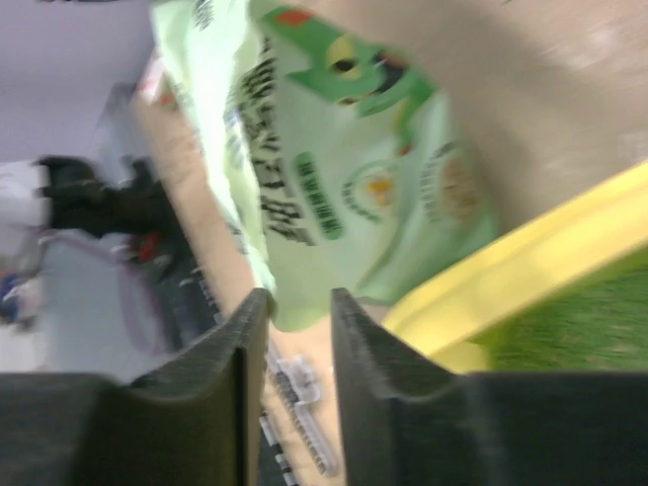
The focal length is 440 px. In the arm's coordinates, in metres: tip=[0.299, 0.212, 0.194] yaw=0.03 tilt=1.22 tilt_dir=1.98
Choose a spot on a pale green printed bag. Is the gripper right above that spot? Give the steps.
Pale green printed bag: at (356, 210)
Going straight down, the gripper lands at: (431, 302)
Error right in the picture ≈ -0.034 m
Error up in the picture ≈ 0.049 m
Picture right, in the arm's axes = (cos(yaw), sin(yaw)) = (cos(0.03), sin(0.03)) = (1.000, 0.030)
Picture up, in the arm's axes = (-sin(yaw), cos(yaw)) = (-0.030, 1.000)
Move = error right · picture right + error up · picture up = -0.034 · (1.000, 0.030) + 0.049 · (-0.030, 1.000) = (-0.035, 0.048) m
Target = tip + move = (0.299, 0.212) + (-0.035, 0.048) = (0.264, 0.260) m
Length of the move = √((-0.035)² + 0.048²) = 0.059 m
Lined up (within 0.02 m)? 0.059 ≥ 0.02, so no
